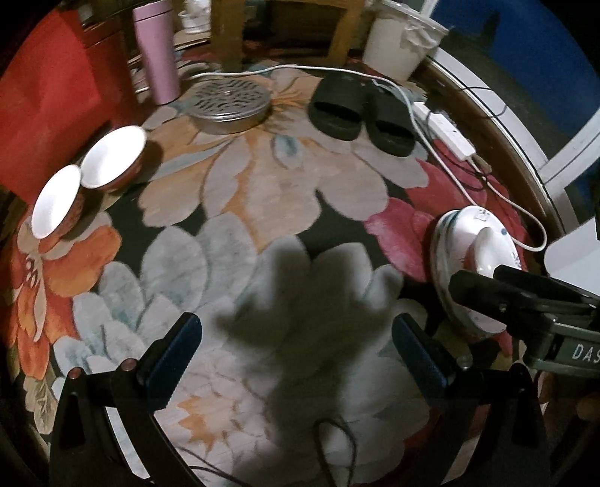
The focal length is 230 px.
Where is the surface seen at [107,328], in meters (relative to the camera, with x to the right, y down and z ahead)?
(-0.216, 0.088, 0.182)

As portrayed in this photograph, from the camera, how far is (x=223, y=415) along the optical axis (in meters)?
0.178

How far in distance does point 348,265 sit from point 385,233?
73 mm

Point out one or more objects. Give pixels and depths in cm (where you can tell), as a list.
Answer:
- perforated metal tin (231, 105): 28.1 cm
- white cable (446, 168)
- white bucket (401, 41)
- pink tumbler (158, 49)
- red box (49, 101)

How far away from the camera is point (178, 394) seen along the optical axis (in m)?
0.177

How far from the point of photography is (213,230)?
0.247 m

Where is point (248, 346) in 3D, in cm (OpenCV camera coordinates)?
(-4.9, 9.5, 21.1)

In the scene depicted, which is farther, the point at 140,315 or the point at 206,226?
the point at 206,226

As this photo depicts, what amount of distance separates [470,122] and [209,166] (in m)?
0.692

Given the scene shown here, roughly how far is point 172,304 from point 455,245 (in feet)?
1.058

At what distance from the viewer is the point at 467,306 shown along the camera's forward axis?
9.6cm

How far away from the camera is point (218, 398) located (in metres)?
0.185

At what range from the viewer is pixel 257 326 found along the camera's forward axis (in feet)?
0.720

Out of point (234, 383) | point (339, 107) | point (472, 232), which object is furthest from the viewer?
point (339, 107)

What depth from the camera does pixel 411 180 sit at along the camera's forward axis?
334 mm

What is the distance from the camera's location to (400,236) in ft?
0.946

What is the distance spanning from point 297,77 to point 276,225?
376mm

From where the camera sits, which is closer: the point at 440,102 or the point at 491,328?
the point at 491,328
